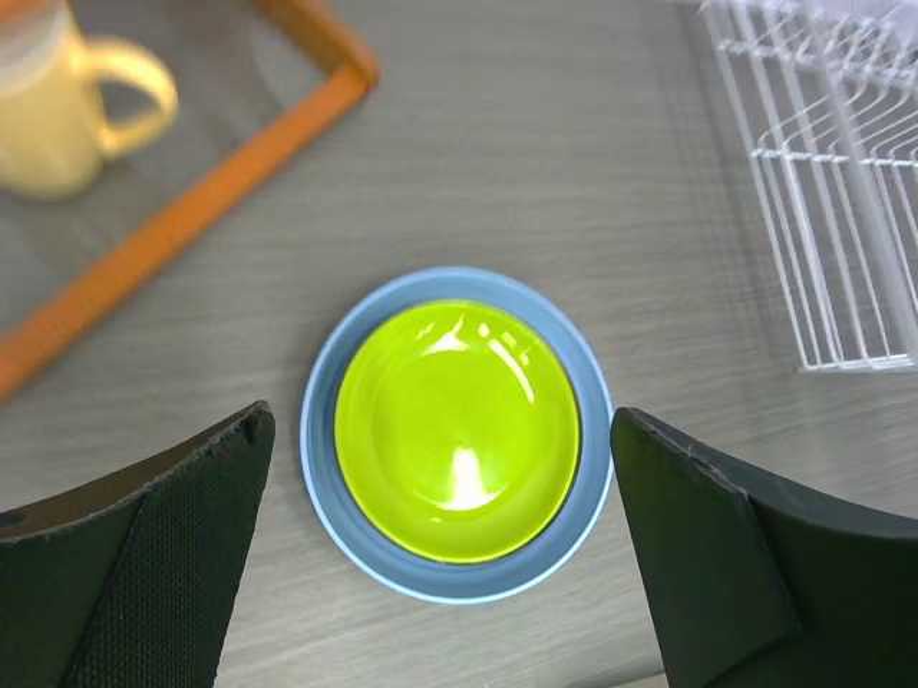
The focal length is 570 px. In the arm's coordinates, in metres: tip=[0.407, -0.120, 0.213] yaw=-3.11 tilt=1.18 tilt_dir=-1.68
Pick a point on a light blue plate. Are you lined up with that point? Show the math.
Light blue plate: at (451, 584)
Where the gripper would land if lowered vertically: (349, 462)
Offset right in the image ≈ 0.062 m
Offset up in the image ≈ -0.065 m
Image right, in the arm's axes = (cos(yaw), sin(yaw)) = (cos(-3.11), sin(-3.11)) = (-1.000, -0.032)
Image up, in the arm's axes = (-sin(yaw), cos(yaw)) = (0.032, -1.000)
Move = offset right × image right + offset up × image up = 0.062 × (-1.000, -0.032) + (-0.065) × (0.032, -1.000) = (-0.064, 0.063) m
Target = tip + move = (0.407, -0.120) + (-0.064, 0.063) = (0.343, -0.057) m
Distance to move = √((-0.064)² + 0.063²) = 0.090 m
Lined up (within 0.02 m)? 0.090 ≥ 0.02, so no
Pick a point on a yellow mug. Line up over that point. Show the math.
Yellow mug: at (59, 136)
Where the gripper would land if lowered vertically: (349, 462)
Offset right in the image ≈ -0.145 m
Offset up in the image ≈ 0.138 m
Image right, in the arm's axes = (cos(yaw), sin(yaw)) = (cos(-3.11), sin(-3.11)) = (-1.000, -0.032)
Image up, in the arm's axes = (-sin(yaw), cos(yaw)) = (0.032, -1.000)
Move = offset right × image right + offset up × image up = -0.145 × (-1.000, -0.032) + 0.138 × (0.032, -1.000) = (0.149, -0.133) m
Target = tip + move = (0.407, -0.120) + (0.149, -0.133) = (0.556, -0.253) m
Distance to move = √(0.149² + (-0.133)²) = 0.200 m
Lined up before moving (within 0.02 m)? 0.200 ≥ 0.02, so no
